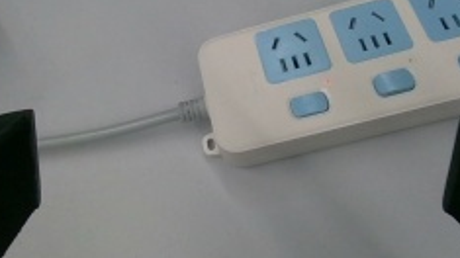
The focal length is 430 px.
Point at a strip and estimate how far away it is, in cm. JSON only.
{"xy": [374, 67], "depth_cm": 21.4}
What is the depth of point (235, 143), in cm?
21.2
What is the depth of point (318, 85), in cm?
21.6
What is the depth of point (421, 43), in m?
0.21
